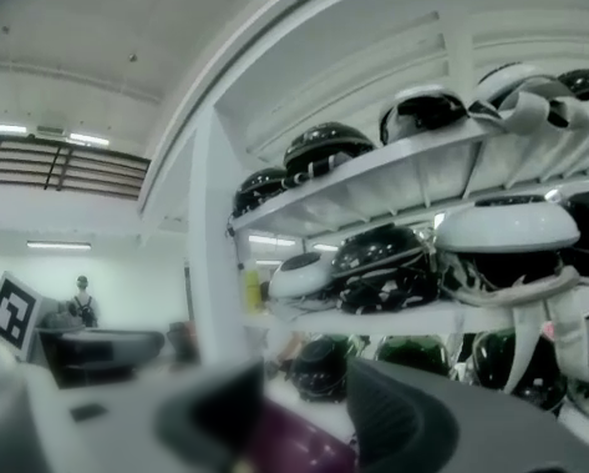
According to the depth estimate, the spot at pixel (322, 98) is 51 in from the camera.
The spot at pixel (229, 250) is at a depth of 33 in.
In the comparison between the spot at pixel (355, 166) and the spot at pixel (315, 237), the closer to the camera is the spot at pixel (355, 166).
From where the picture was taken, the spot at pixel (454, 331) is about 11 in away.
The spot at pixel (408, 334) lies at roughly 14 in from the camera.
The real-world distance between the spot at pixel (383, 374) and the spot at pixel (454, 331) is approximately 15 in.
